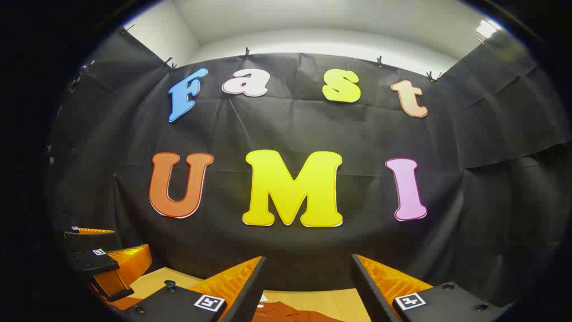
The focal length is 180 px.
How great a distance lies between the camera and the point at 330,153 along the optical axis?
0.667 m

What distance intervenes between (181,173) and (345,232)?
0.692 m

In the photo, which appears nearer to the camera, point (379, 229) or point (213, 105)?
point (379, 229)

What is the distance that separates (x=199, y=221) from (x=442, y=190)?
1070 millimetres

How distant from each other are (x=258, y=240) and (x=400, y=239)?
0.569 meters

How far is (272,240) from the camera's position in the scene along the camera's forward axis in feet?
1.870

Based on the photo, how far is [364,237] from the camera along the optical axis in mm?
554

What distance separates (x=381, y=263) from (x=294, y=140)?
678 millimetres

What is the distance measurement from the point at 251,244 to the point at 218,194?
0.243m

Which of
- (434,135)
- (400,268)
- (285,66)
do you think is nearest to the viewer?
(400,268)

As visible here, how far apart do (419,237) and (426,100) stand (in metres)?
0.865

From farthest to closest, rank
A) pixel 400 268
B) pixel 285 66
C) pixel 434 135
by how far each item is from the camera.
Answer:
pixel 285 66, pixel 434 135, pixel 400 268

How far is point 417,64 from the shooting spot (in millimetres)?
876

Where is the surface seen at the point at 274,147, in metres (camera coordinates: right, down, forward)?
(-0.044, -0.060, 0.685)

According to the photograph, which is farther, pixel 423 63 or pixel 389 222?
pixel 423 63

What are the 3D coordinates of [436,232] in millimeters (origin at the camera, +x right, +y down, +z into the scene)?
(681, 353, 532)

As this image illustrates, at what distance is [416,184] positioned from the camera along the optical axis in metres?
0.603

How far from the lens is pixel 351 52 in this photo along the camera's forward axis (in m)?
0.927

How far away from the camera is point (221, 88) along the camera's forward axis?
787 mm

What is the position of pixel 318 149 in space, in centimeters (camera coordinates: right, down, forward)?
(12.6, -5.4, 67.9)

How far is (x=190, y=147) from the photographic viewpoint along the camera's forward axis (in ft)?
2.256

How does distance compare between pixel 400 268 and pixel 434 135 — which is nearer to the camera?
pixel 400 268

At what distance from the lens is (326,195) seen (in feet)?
1.987
